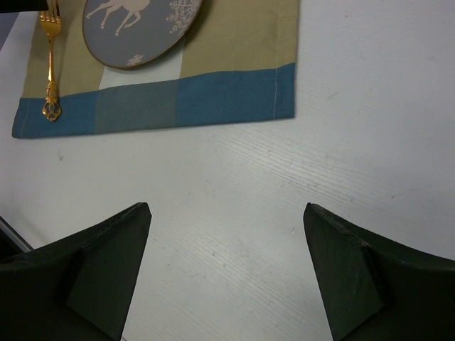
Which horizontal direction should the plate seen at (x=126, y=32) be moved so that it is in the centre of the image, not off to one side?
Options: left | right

right

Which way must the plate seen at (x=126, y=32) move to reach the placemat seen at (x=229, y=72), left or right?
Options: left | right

right

